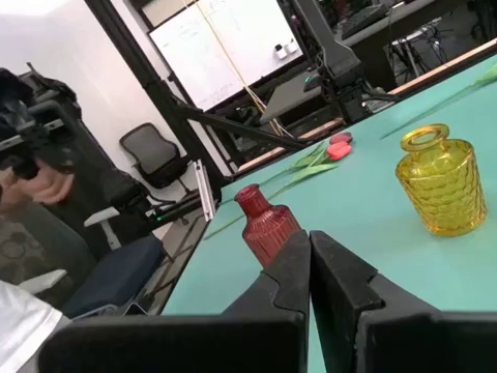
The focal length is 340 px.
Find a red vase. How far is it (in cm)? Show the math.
Pixel: (271, 226)
Edges: (243, 238), (276, 205)
Span in pixels = √((276 - 243)² + (238 - 205)²) = 47 px
Actual span ≈ 4.8 cm
Depth = focal length × actual span / span in pixels = 340 × 4.8 / 47 = 34.7 cm
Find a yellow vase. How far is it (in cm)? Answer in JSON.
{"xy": [437, 169], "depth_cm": 29.5}
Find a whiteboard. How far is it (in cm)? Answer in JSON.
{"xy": [249, 21], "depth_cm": 305.3}
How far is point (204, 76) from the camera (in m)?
3.27
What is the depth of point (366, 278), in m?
0.07
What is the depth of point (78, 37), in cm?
314.4
